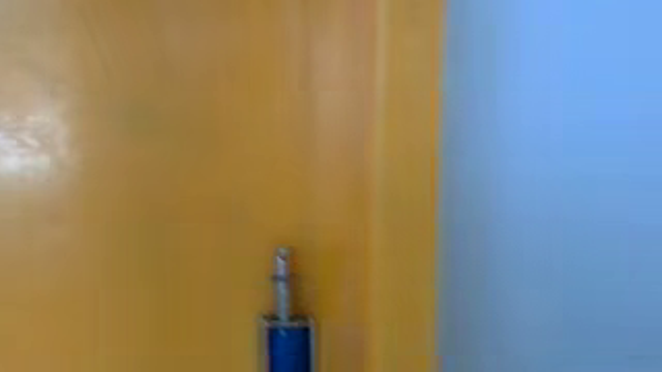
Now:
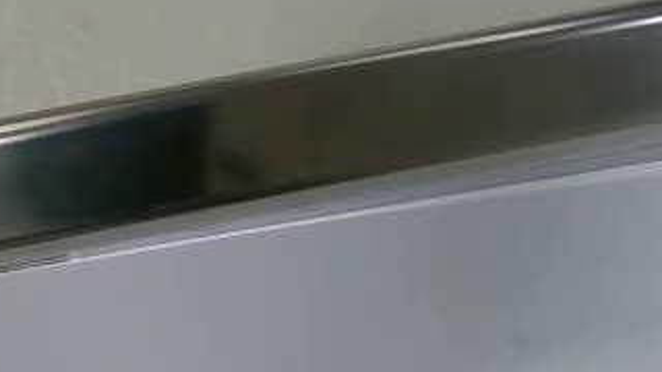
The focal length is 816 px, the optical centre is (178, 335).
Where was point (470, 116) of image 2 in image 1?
out of view
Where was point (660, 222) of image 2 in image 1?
out of view
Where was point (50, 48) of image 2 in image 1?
[625, 370]
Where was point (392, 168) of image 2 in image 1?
out of view
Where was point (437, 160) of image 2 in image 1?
out of view
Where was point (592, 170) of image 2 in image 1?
out of view
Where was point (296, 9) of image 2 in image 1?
out of view
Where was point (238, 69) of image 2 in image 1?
out of view
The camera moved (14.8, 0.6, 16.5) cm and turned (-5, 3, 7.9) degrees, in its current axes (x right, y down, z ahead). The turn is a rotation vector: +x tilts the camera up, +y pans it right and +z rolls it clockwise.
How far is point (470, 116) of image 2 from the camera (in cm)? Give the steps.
In image 1: out of view, so can't triangulate
Depth by eye ≈ 8.4 cm
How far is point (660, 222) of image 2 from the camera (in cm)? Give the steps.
In image 1: out of view, so can't triangulate
Depth by eye ≈ 11.8 cm
